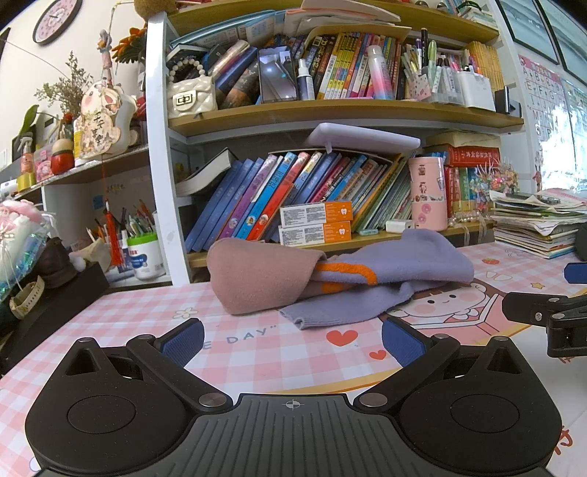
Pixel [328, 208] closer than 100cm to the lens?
yes
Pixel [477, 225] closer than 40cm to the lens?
no
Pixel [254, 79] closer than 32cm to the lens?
no
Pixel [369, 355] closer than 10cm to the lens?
no
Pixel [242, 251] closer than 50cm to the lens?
yes
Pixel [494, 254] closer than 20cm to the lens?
no
